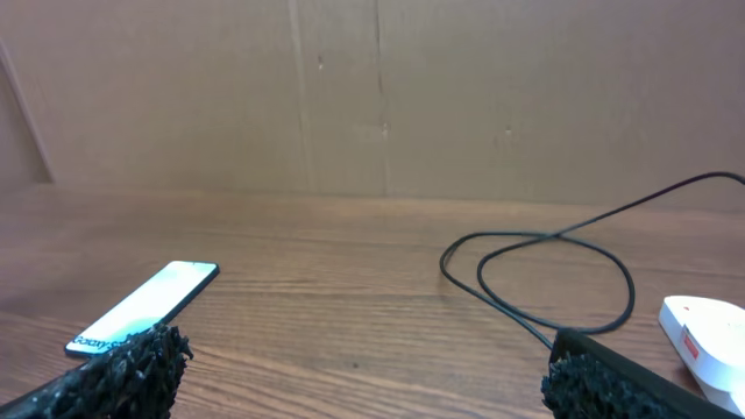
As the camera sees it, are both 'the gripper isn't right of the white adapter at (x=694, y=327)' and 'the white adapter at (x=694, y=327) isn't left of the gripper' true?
yes

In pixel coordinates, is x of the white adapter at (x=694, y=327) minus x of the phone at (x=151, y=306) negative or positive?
positive

